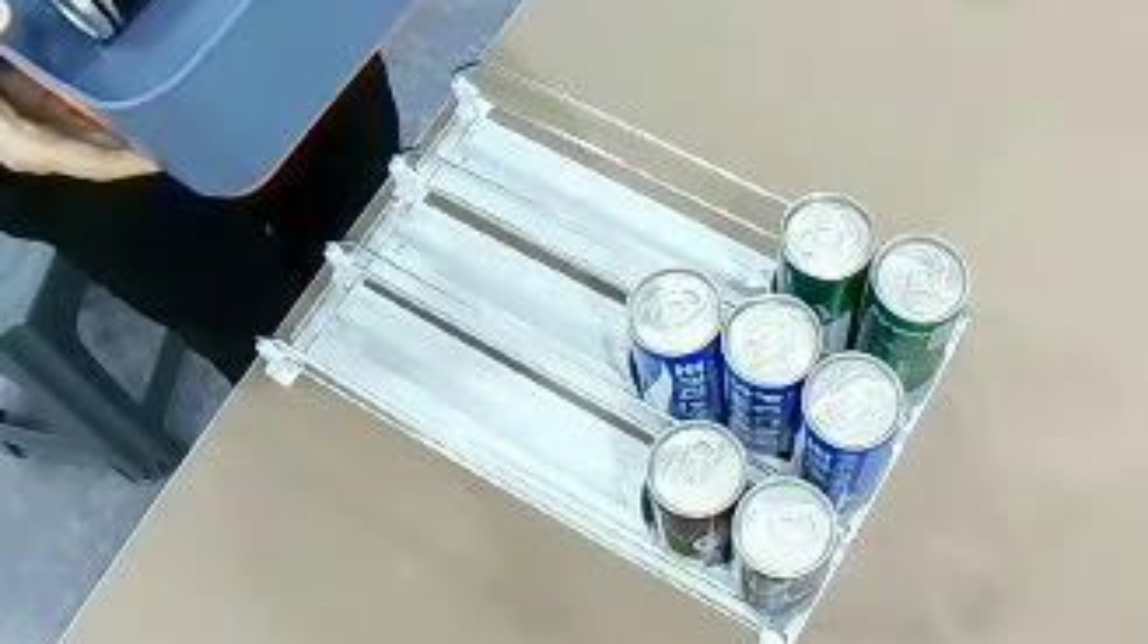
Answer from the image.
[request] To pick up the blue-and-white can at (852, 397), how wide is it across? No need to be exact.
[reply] Approximately 0.05 metres
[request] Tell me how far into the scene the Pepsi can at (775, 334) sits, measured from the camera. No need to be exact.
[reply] Approximately 0.63 metres
